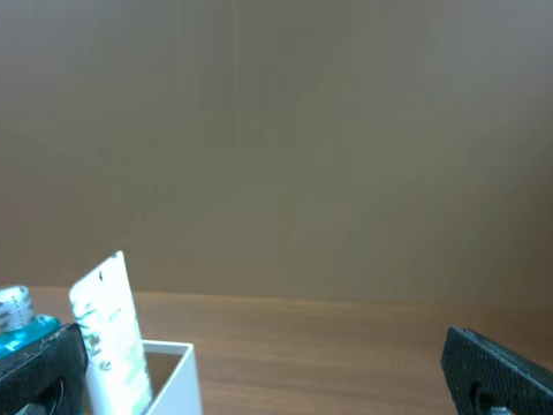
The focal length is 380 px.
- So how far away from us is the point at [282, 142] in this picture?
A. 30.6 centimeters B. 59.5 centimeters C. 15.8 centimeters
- B. 59.5 centimeters
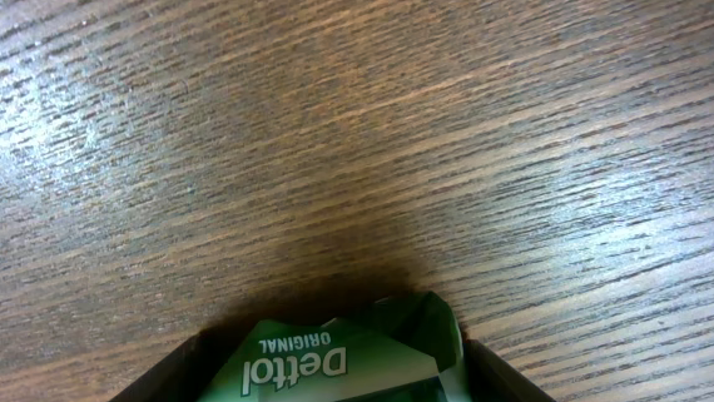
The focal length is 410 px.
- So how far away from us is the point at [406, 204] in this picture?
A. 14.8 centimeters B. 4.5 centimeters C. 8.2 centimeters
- C. 8.2 centimeters
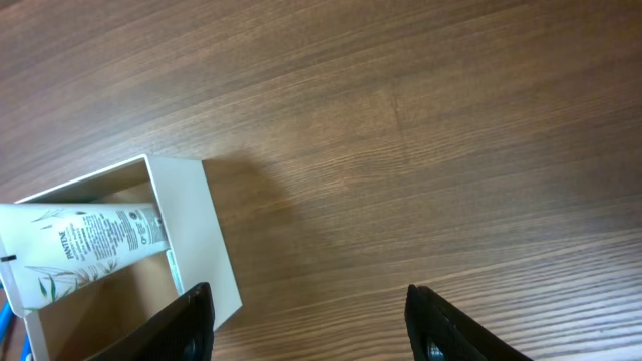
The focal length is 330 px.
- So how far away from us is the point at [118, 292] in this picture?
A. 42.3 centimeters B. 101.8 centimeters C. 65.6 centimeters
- A. 42.3 centimeters
